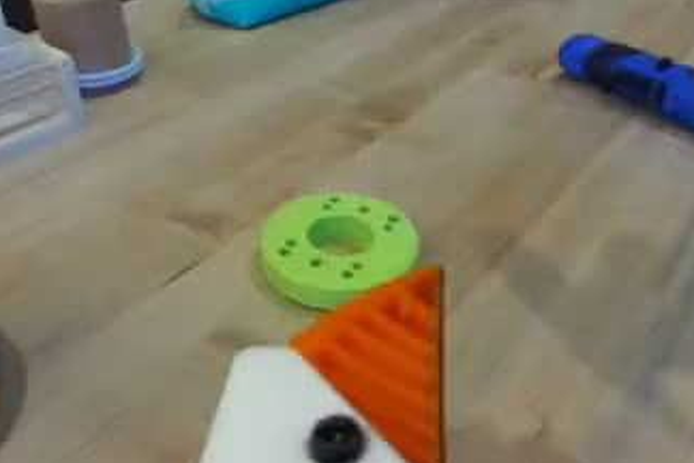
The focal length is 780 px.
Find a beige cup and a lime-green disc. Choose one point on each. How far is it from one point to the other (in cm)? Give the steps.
Beige cup: pixel (80, 20), depth ≈ 54.2 cm
Lime-green disc: pixel (337, 241), depth ≈ 45.5 cm
Difference in the image plane ≈ 24.4 cm
Depth difference = 54.2 - 45.5 = 8.7 cm
Straight-line distance = √(difference in the image plane² + depth difference²) = √(24.4² + 8.7²) = 25.9 cm
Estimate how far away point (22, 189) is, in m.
0.472
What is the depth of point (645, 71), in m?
0.620
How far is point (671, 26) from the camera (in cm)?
80.3
